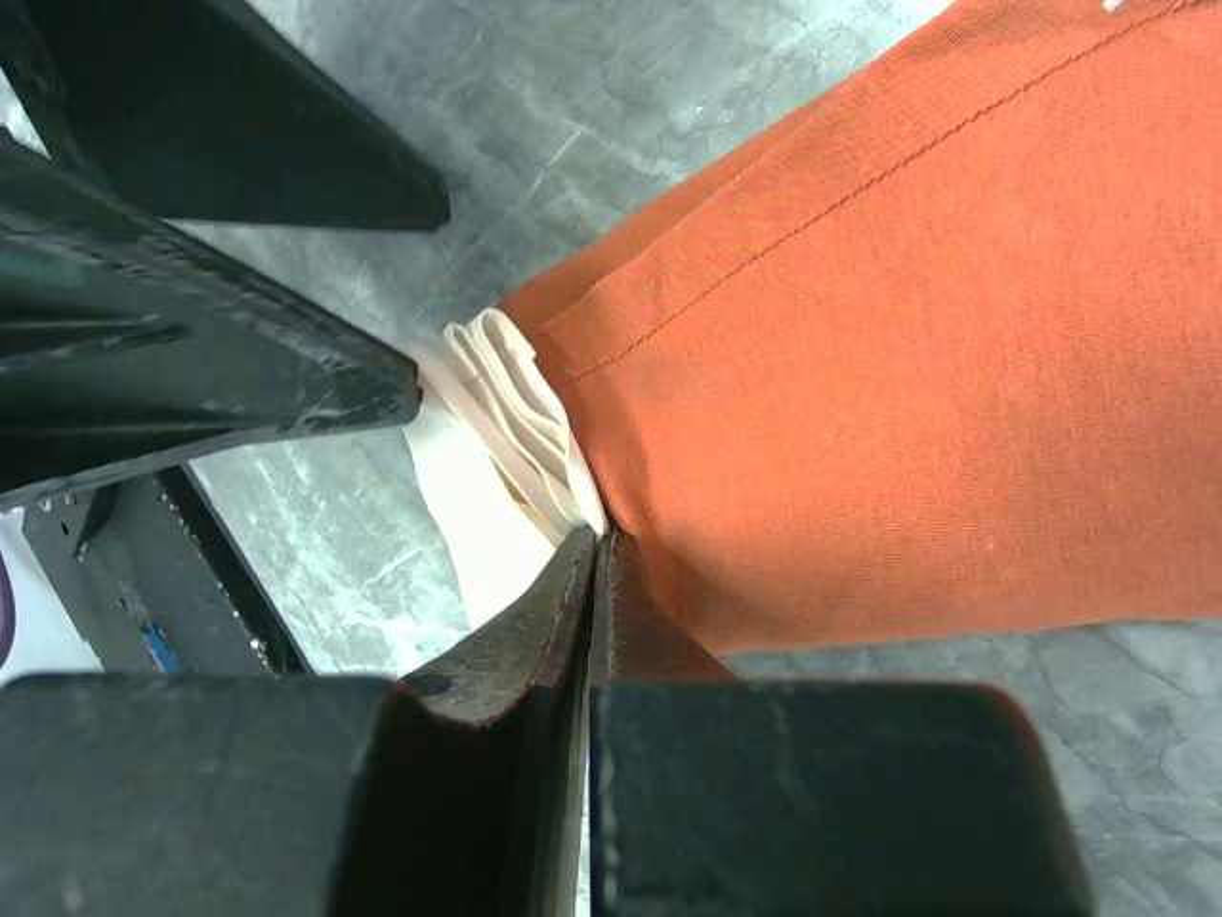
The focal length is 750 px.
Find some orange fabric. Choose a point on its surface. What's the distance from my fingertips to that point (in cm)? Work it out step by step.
Where the fingertips would meet: pixel (598, 547), depth ≈ 14.9 cm
Orange fabric: pixel (888, 377), depth ≈ 11.1 cm
Ahead = object depth - fingertip depth = 11.1 - 14.9 = -3.8 cm
Right of the fingertips ≈ 4.5 cm
Down from the fingertips ≈ -3.0 cm
Straight-line distance = sqrt(ahead^2 + right^2 + down^2) = sqrt((-3.8)^2 + 4.5^2 + (-3.0)^2) = 6.6 cm
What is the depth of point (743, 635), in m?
0.14
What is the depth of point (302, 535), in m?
0.23
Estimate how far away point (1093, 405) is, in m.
0.10
